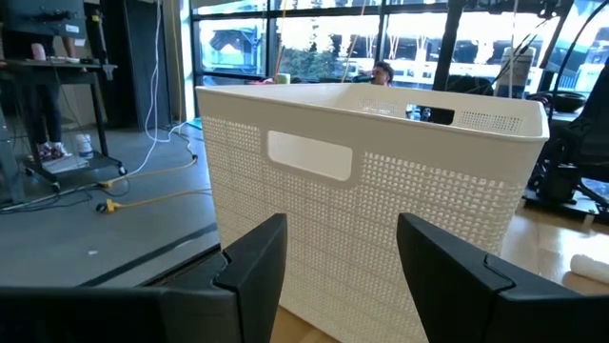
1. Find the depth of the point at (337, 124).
18.4 centimetres
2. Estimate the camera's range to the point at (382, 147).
17.3 centimetres
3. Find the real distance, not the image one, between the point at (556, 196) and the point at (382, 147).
63.3 centimetres
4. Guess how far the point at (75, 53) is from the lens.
252.3 centimetres
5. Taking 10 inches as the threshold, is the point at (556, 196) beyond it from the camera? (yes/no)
Yes
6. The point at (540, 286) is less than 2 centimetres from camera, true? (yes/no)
No
